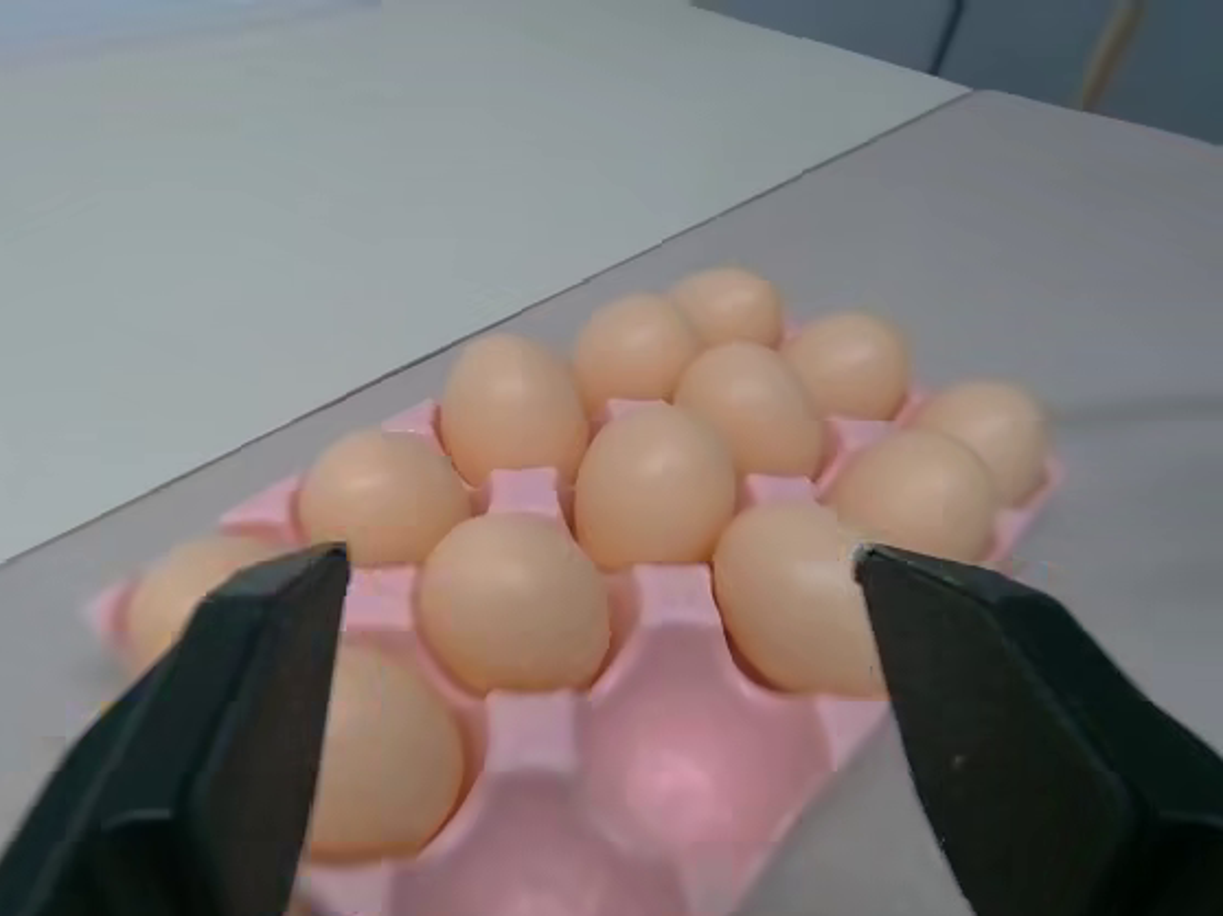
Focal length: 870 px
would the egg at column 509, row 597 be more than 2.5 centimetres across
yes
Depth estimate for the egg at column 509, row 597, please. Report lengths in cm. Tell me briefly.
Maybe 17.1 centimetres.
